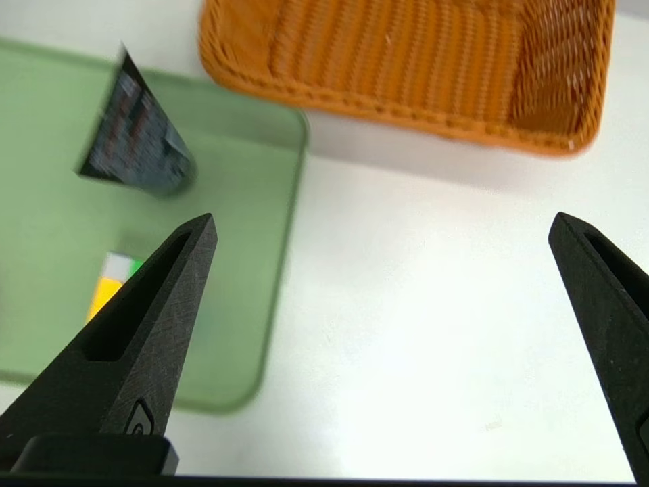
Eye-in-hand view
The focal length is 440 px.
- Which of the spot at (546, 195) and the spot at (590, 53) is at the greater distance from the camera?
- the spot at (546, 195)
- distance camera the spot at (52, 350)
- about 35.4 cm
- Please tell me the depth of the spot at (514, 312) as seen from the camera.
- about 38.3 cm
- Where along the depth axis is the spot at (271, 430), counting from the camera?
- about 35.9 cm
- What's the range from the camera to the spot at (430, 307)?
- about 37.9 cm
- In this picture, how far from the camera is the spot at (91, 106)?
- about 37.6 cm
